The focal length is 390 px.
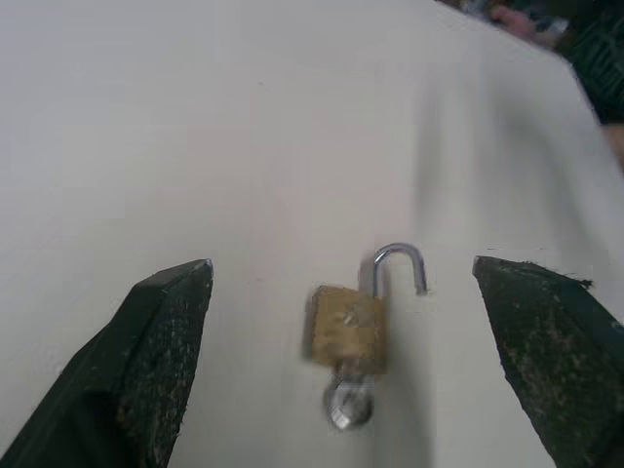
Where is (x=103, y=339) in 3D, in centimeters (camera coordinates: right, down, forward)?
(-3.5, 1.8, 6.4)

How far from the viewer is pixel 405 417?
0.403ft

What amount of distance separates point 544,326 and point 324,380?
7.0 centimetres

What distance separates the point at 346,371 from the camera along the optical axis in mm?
124

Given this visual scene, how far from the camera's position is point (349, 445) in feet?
0.373

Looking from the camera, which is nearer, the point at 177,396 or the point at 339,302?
the point at 177,396

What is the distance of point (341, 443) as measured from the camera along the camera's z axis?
0.113 meters

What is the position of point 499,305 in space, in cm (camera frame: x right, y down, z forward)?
(4.5, 1.7, 9.0)

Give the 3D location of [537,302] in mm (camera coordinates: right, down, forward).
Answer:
(45, 13, 76)

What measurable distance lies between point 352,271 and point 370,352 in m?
0.037

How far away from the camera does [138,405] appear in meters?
0.062

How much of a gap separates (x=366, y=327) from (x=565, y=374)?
0.229 feet

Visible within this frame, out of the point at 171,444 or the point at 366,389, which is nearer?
the point at 171,444

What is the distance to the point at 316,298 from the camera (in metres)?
0.137

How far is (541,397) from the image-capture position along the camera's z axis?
72 mm

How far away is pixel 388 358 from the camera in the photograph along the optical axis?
0.436 ft

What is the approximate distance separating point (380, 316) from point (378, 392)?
26 millimetres

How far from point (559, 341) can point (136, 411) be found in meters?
0.074

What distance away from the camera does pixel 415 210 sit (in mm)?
195
